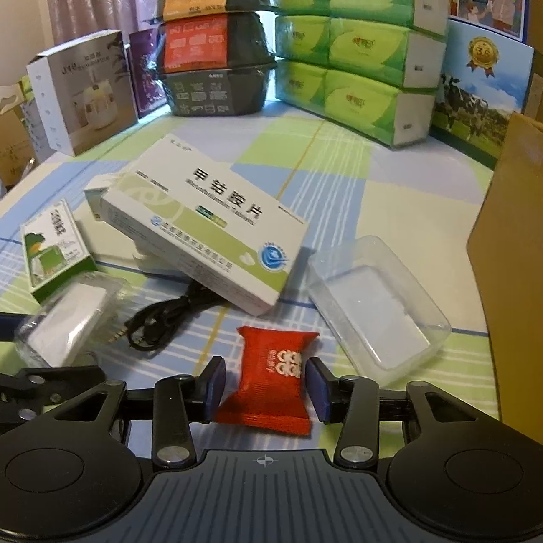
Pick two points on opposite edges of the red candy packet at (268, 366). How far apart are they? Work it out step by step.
True size ≈ 4.8 cm
Edge pixels: (263, 429), (272, 329)
Size in pixels = √((272 - 263)² + (429 - 329)²) = 100 px
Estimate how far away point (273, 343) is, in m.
0.142
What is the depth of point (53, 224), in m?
0.230
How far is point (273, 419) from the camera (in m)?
0.137
